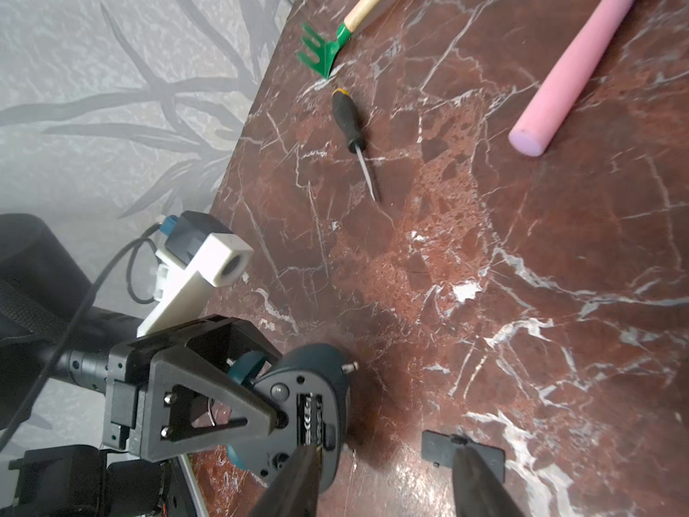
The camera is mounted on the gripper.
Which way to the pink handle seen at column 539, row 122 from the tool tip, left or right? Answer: right
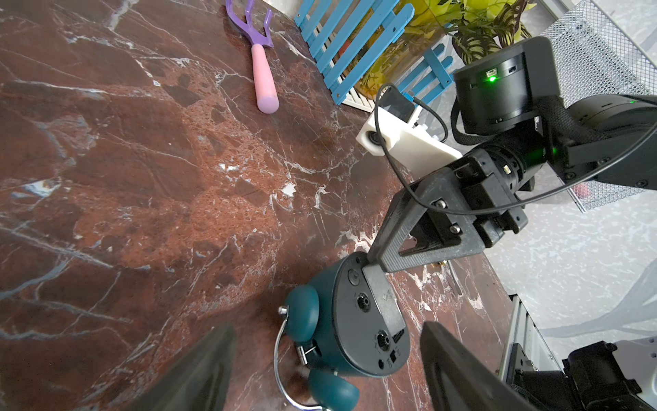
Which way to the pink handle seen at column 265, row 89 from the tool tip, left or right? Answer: left
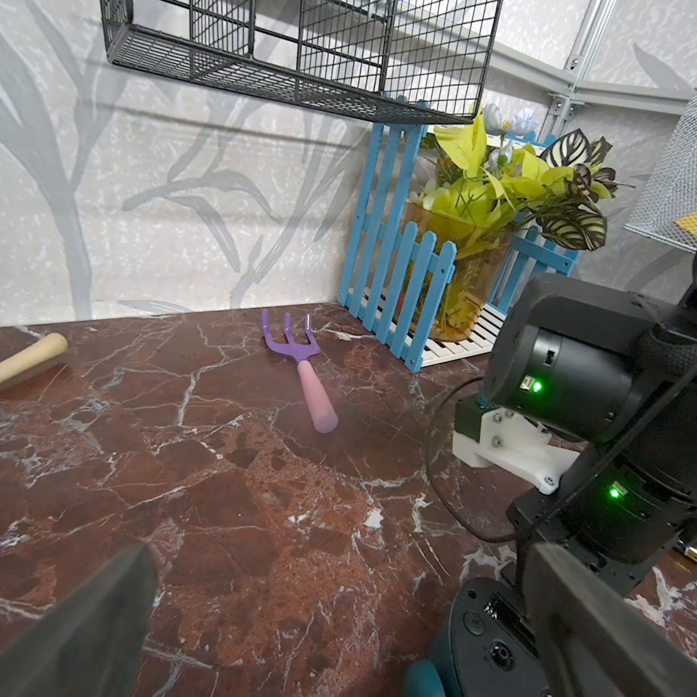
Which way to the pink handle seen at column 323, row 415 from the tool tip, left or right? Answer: left
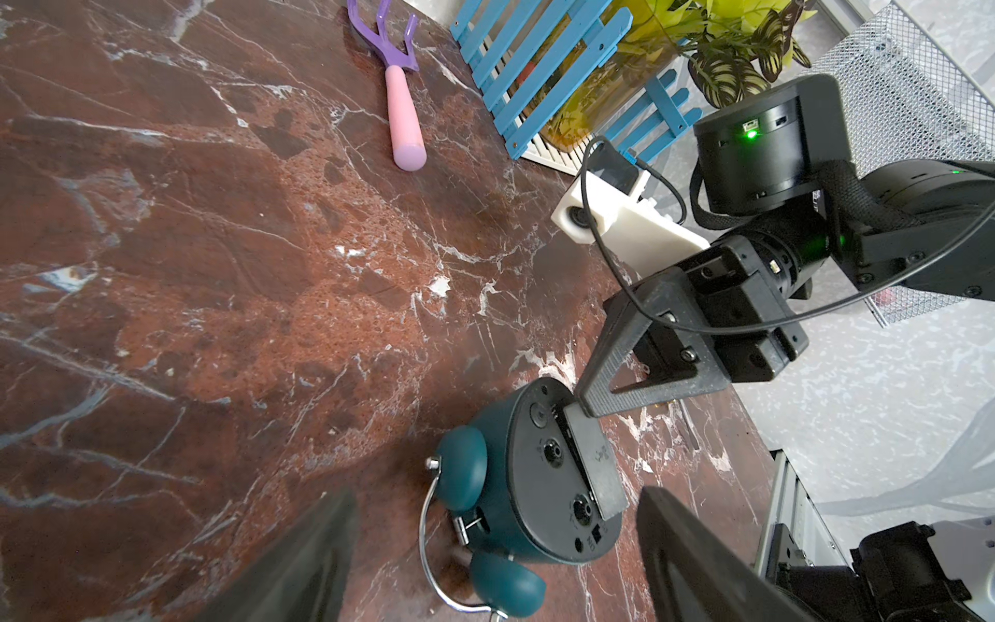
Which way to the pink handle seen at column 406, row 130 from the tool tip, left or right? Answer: left
